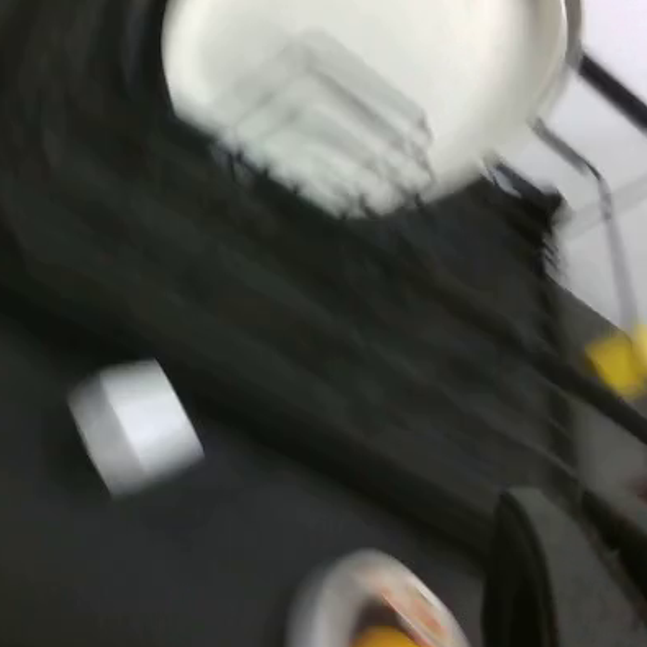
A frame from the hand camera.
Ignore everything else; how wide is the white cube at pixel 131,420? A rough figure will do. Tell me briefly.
Around 46 mm across.
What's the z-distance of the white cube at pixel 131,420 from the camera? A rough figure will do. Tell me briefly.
423 mm or so.
